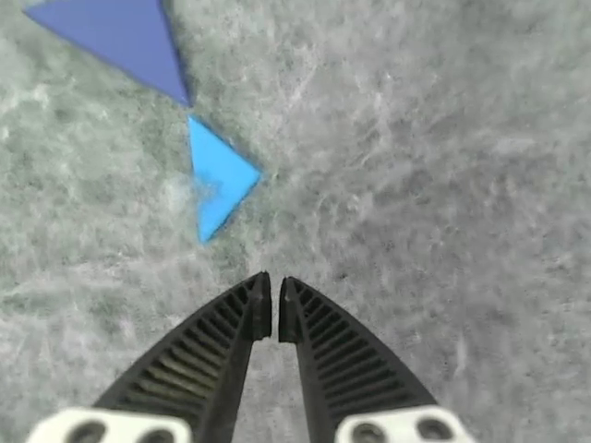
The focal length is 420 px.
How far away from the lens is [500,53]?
0.528 ft

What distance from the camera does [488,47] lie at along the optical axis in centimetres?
16.1

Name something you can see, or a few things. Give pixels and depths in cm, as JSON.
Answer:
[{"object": "purple triangle", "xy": [120, 36], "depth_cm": 15.1}, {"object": "blue triangle", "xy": [217, 184], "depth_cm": 15.5}]

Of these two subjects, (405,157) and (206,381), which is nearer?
(206,381)

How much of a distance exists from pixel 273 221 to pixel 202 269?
33mm

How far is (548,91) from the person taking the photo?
0.530ft

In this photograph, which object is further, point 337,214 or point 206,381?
point 337,214

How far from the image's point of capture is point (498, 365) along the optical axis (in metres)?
0.17

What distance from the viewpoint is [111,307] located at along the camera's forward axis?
0.16 meters

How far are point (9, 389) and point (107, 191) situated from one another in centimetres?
8.7

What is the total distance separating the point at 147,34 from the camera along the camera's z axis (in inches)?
5.96

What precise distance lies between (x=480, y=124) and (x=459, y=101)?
0.01 m

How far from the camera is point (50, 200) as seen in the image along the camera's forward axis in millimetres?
160

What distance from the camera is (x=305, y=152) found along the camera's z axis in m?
0.16

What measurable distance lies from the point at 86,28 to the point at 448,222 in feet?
0.50

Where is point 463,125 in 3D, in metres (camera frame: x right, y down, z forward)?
(0.062, -0.037, 0.161)

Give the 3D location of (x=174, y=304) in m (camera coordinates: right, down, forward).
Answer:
(-0.050, 0.032, 0.162)
